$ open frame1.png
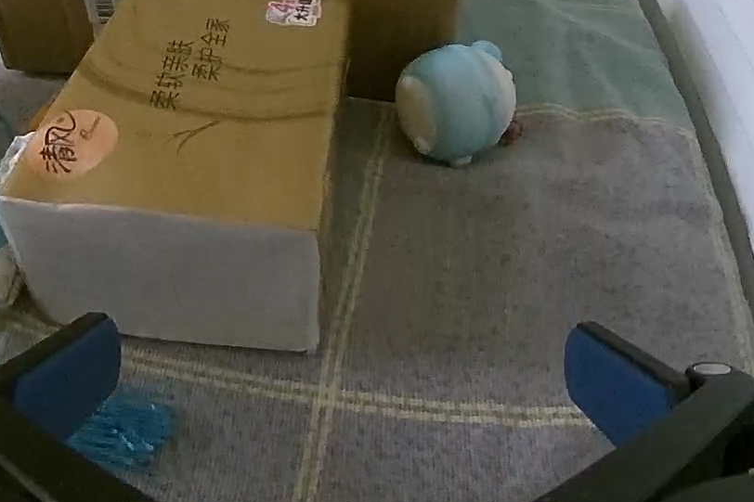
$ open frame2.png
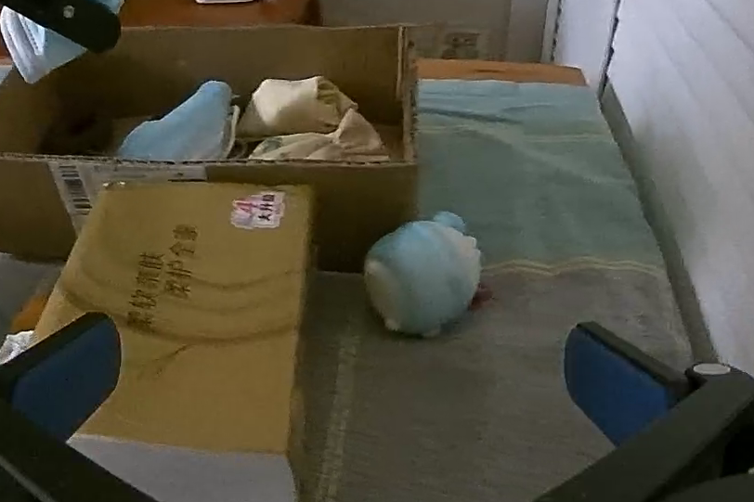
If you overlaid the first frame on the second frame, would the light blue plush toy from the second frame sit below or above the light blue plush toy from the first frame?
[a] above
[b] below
[b]
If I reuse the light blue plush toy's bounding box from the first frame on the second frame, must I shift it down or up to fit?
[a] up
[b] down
[b]
